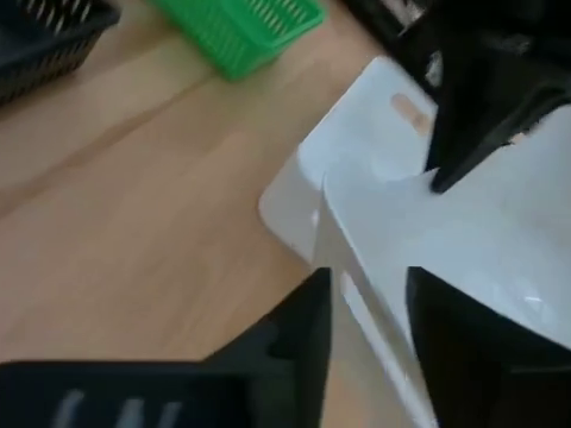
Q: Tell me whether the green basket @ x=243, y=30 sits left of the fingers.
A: yes
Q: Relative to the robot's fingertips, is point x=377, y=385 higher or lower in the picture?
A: lower
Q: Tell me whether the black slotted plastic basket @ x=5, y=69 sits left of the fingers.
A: yes
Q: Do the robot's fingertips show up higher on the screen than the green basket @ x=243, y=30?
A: no
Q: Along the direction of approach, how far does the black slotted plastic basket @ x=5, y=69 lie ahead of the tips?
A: 11.1 cm
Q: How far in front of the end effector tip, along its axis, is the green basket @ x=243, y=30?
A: 23.8 cm
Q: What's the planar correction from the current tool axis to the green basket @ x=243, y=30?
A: left: 8.0 cm, then up: 8.6 cm
